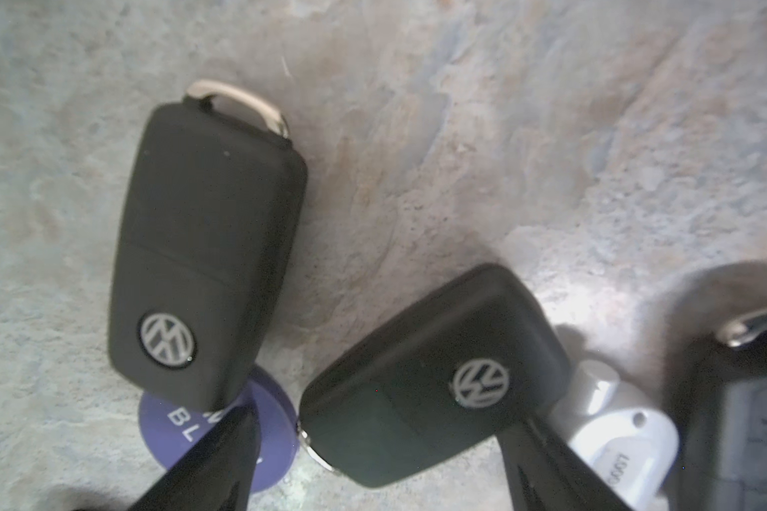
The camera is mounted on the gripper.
Input: distance camera the car key at (434,379)
Output: Approx. 7.1 cm.
Input: Please, the length of the car key at (434,379)?
Output: Approx. 6.2 cm.
